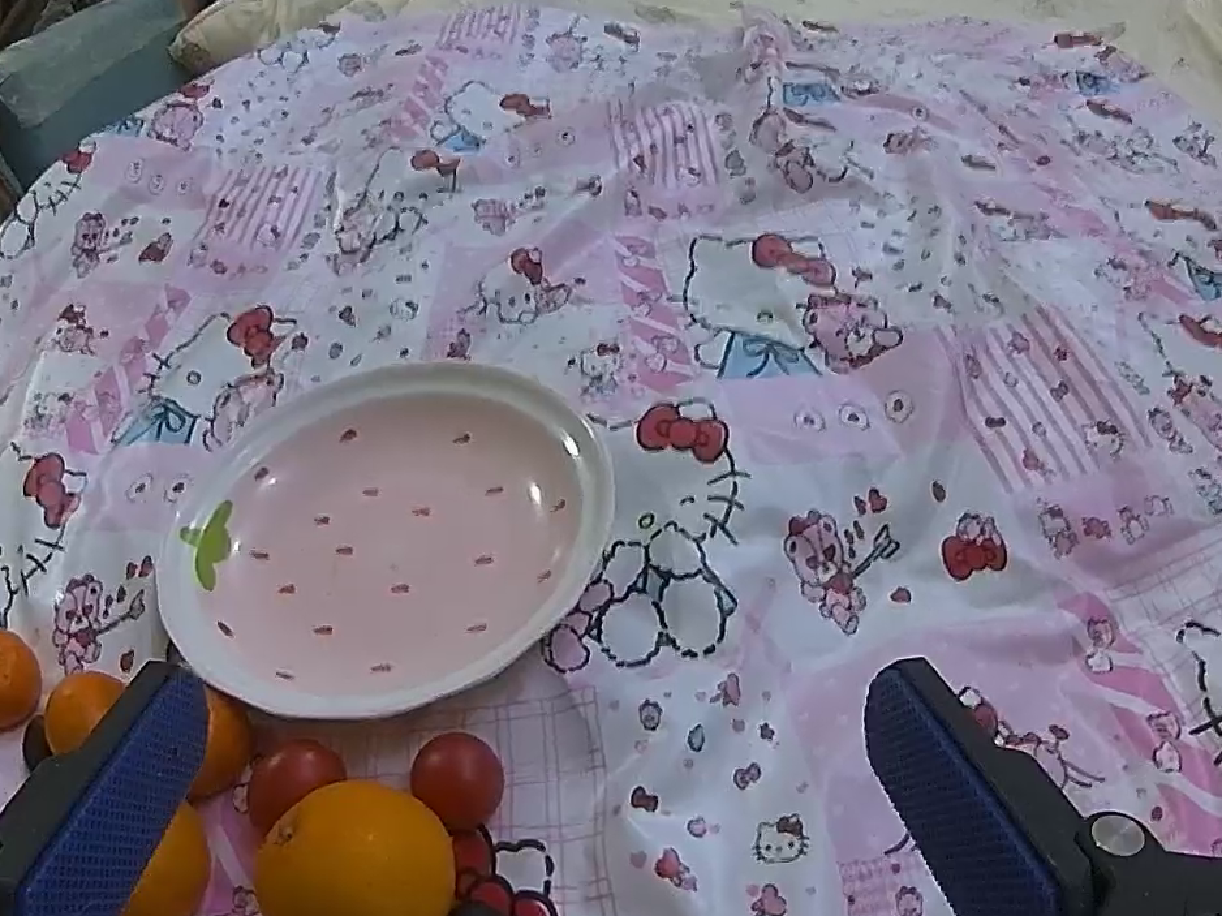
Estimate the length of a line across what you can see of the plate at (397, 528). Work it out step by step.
Physical size ≈ 19.6 cm
Edges: (167, 628), (605, 453)
Size in the image = √((605 - 167)² + (628 - 453)²) = 472 px
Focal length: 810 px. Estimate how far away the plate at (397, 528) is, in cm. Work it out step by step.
Distance from the camera = focal length × physical size / size in the image = 810 × 19.6 / 472 = 33.6 cm
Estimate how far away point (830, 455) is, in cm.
33.1
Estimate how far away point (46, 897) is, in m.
0.062
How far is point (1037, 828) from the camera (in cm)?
6.4
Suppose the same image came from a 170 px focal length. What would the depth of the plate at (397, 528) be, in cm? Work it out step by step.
Distance from the camera = focal length × physical size / size in the image = 170 × 19.6 / 472 = 7.1 cm
